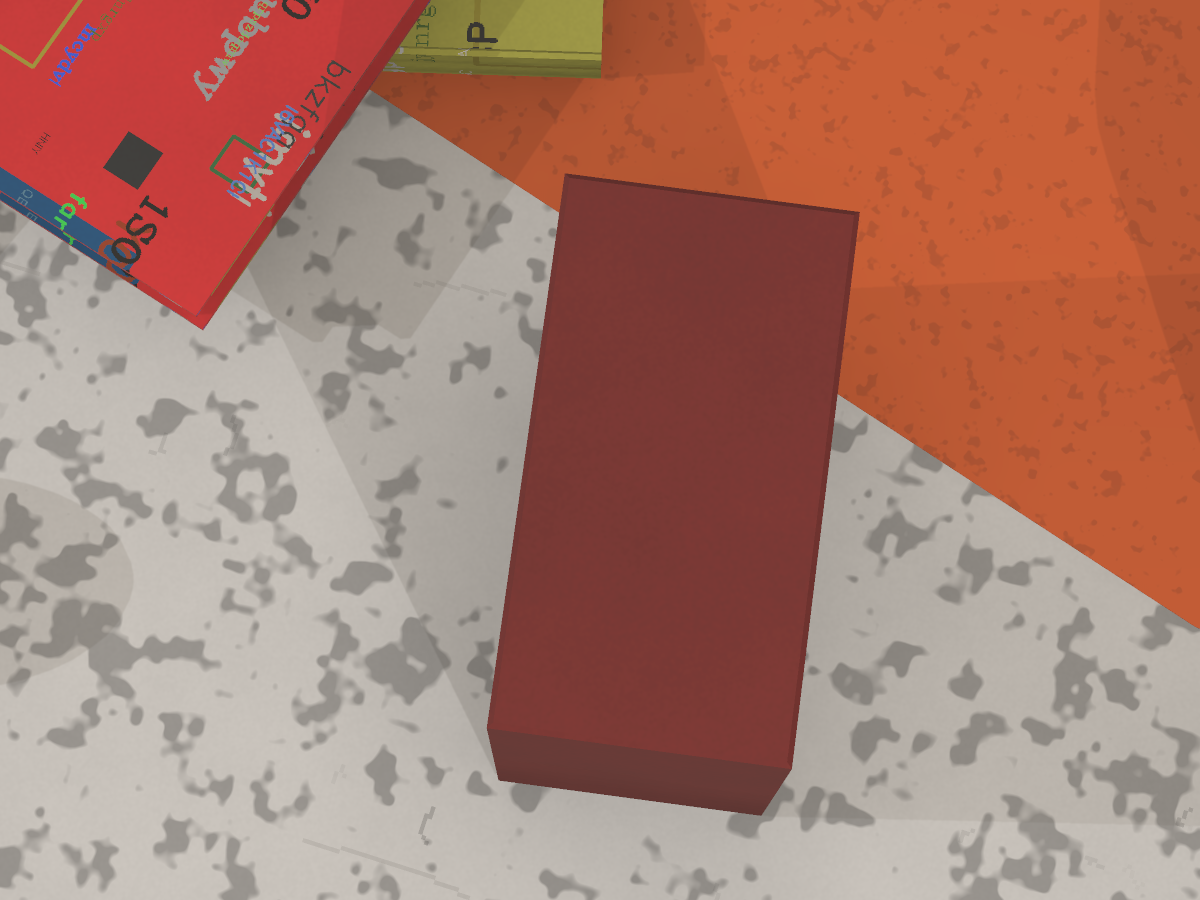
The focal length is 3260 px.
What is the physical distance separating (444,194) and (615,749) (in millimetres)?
122

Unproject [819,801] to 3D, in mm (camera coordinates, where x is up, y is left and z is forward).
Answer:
(-55, -34, 511)

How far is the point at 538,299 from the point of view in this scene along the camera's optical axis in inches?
20.74

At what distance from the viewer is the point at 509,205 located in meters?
0.530

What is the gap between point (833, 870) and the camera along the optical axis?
0.509m

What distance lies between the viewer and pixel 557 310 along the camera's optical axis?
0.450 m

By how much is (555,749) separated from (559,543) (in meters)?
0.031

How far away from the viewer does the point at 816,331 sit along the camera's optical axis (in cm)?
45.0

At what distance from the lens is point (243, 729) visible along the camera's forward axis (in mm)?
513

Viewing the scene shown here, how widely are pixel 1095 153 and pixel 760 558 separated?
12.4cm

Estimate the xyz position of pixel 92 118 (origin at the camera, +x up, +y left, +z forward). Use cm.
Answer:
(5.2, 7.9, 51.1)

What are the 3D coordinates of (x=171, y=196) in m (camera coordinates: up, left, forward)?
(0.039, 0.067, 0.508)

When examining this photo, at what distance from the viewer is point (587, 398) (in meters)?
0.448

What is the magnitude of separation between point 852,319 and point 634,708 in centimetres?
10.9

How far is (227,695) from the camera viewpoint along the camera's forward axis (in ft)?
1.686

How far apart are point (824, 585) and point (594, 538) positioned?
83 millimetres

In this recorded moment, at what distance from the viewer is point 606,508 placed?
17.51 inches

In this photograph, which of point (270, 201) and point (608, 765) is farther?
point (270, 201)

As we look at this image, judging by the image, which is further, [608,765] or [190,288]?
[190,288]
